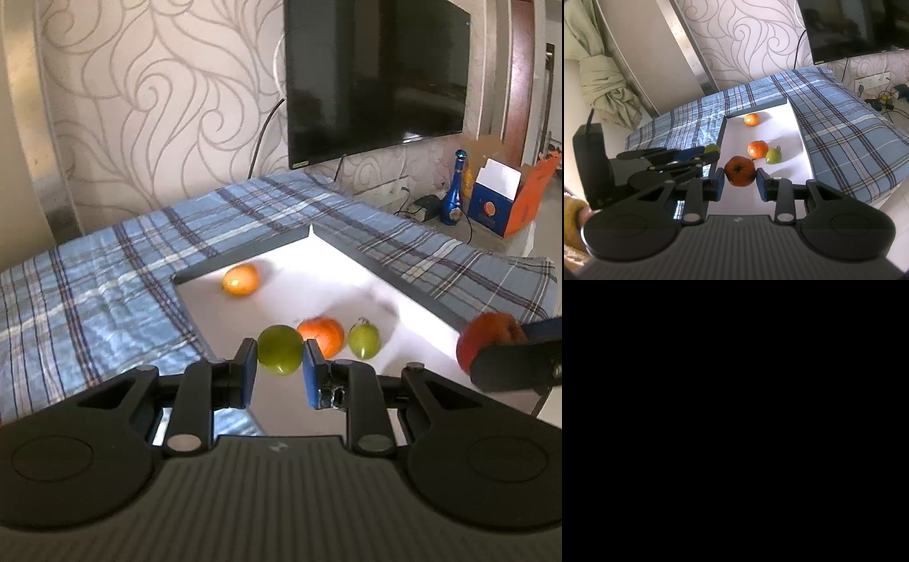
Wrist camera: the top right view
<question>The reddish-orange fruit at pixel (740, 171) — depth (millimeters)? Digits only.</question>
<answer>135</answer>
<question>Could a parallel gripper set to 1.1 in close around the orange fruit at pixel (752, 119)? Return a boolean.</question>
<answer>False</answer>
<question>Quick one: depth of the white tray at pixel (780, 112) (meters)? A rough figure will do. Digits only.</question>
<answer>0.39</answer>
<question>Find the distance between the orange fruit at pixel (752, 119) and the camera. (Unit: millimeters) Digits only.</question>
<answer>390</answer>
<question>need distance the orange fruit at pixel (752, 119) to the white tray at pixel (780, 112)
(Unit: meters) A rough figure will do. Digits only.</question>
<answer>0.07</answer>
